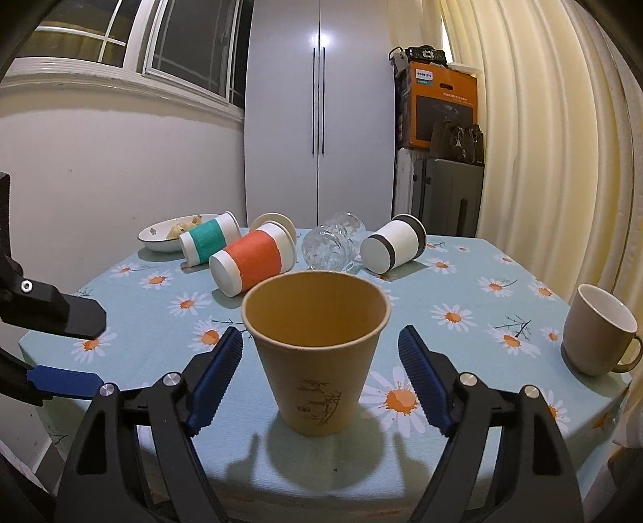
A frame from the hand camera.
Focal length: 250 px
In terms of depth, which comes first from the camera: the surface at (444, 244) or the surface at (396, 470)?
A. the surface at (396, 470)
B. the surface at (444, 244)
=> A
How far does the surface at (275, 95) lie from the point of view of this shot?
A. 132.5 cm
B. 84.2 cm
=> A
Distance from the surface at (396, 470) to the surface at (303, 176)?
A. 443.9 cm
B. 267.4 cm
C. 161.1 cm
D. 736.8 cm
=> C
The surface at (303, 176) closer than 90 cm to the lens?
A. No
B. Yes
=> A
